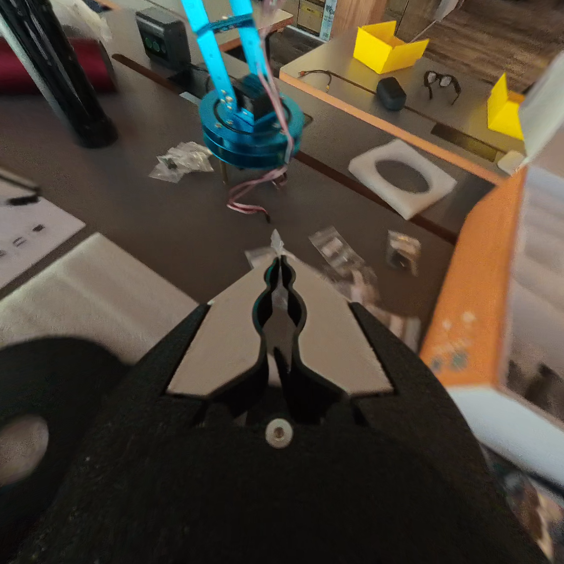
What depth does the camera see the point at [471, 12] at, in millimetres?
4220 millimetres

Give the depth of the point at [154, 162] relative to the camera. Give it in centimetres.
32.3 centimetres

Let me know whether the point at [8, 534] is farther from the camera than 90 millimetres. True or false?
true

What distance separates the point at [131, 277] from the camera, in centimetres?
24.1 centimetres

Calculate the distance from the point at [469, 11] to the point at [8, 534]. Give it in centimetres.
736.4 centimetres

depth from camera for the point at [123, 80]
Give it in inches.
15.8 inches

